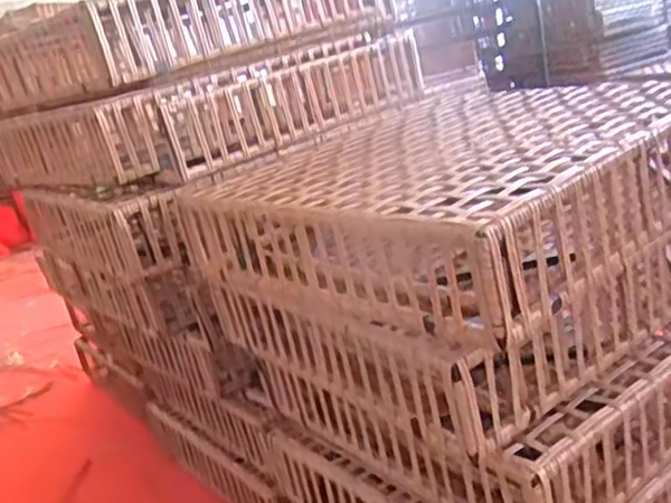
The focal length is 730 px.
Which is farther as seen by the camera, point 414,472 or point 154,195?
point 154,195

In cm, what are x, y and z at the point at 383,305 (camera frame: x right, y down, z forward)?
(5.5, 6.3, 84.2)

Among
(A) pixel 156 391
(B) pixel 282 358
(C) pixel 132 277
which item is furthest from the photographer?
(A) pixel 156 391

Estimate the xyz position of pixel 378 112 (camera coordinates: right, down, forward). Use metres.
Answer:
(0.088, -0.285, 1.486)

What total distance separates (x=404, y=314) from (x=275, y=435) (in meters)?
0.617

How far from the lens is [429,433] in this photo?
2.810 feet

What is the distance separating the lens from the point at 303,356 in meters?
1.065

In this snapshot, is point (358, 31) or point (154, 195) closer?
point (154, 195)

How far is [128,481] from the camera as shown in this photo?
69.31 inches

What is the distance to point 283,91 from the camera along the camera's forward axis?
133.2cm

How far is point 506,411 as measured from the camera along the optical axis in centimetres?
84.9

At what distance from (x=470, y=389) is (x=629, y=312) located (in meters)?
0.321

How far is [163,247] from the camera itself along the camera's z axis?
1267 mm

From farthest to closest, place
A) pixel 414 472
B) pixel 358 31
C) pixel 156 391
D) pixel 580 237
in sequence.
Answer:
pixel 156 391
pixel 358 31
pixel 414 472
pixel 580 237

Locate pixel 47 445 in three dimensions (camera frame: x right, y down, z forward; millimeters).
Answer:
(-773, 522, 1997)

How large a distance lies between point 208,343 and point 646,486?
75.9cm

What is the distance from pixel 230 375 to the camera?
145.0cm

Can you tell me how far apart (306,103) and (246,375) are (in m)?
0.535

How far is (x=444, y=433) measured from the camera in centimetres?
83.4

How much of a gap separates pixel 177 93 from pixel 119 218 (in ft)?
0.759

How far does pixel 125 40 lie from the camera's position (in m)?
1.159

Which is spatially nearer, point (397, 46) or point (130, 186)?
point (130, 186)

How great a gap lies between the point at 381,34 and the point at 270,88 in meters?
0.337
